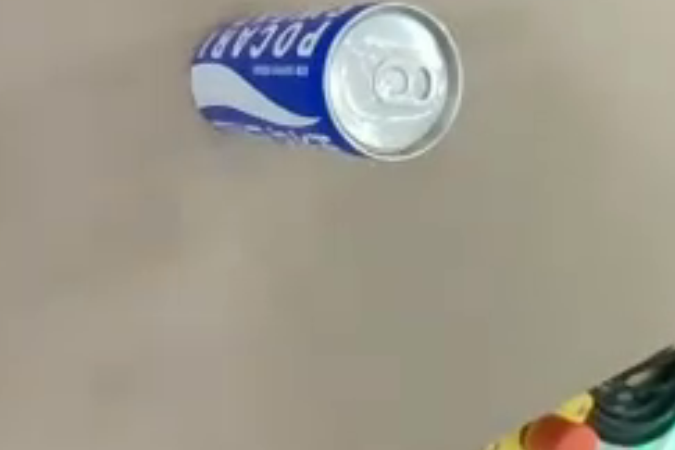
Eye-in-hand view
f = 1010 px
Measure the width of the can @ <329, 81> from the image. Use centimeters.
4.5 centimeters
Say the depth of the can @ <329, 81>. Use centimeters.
30.8 centimeters
